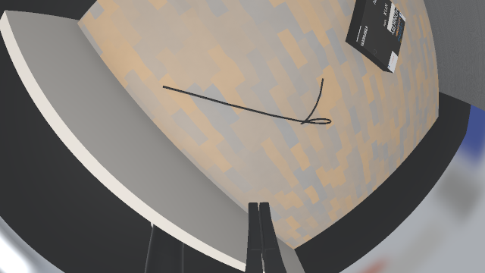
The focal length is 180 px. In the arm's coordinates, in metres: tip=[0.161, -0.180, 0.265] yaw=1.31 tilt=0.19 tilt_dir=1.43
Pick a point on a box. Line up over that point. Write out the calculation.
Box: pixel (377, 32)
Going straight down, the gripper lands at: (223, 110)
Offset right in the picture ≈ 0.309 m
Offset up in the picture ≈ 0.173 m
Picture right, in the arm's axes = (cos(yaw), sin(yaw)) = (cos(1.31), sin(1.31)) = (0.258, 0.966)
Picture up, in the arm's axes = (-sin(yaw), cos(yaw)) = (-0.966, 0.258)
Move = offset right × picture right + offset up × picture up = 0.309 × (0.258, 0.966) + 0.173 × (-0.966, 0.258) = (-0.087, 0.343) m
Goal = tip + move = (0.161, -0.180) + (-0.087, 0.343) = (0.074, 0.163) m
Distance to move = √((-0.087)² + 0.343²) = 0.354 m
Lined up to begin with (within 0.02 m)? 0.354 ≥ 0.02, so no
